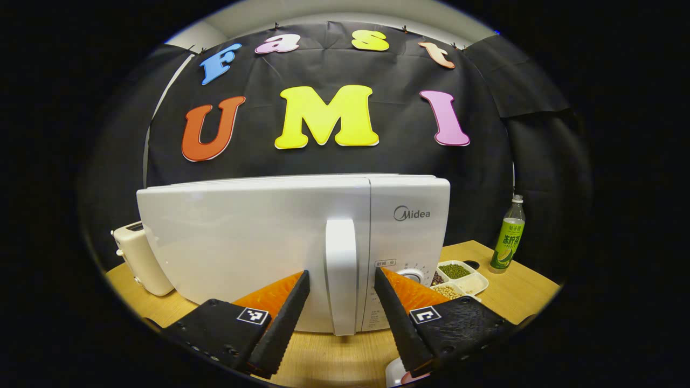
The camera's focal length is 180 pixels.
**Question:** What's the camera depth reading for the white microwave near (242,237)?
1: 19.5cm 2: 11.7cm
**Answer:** 2

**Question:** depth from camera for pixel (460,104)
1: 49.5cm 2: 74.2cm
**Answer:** 1

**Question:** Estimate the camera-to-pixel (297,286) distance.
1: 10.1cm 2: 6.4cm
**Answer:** 1

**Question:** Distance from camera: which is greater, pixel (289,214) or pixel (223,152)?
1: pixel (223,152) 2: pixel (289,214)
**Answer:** 1

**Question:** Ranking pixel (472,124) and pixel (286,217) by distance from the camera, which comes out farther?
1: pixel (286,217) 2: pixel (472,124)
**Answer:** 2

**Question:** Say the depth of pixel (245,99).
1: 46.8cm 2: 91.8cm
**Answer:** 1

